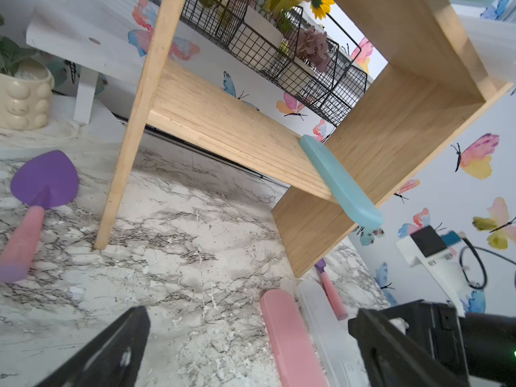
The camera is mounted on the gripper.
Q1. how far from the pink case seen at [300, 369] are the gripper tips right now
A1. 0.317 m

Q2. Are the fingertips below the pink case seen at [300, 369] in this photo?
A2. no

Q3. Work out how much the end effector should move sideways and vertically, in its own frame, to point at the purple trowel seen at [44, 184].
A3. 0.299 m left; 0.046 m down

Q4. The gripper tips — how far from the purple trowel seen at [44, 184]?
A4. 0.381 m

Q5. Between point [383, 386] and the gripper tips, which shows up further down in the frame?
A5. point [383, 386]

